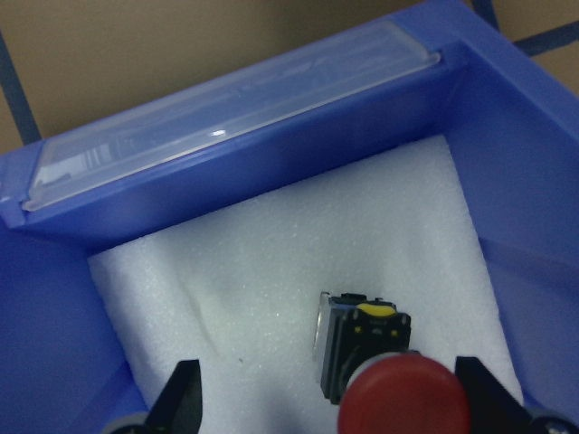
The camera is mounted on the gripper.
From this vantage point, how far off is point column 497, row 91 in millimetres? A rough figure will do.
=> Somewhere near 139 millimeters.
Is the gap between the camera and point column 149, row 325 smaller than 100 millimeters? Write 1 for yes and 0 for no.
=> 0
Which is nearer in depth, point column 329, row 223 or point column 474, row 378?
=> The closer one is point column 474, row 378.
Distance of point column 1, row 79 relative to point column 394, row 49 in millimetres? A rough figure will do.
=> Roughly 191 millimeters in a straight line.
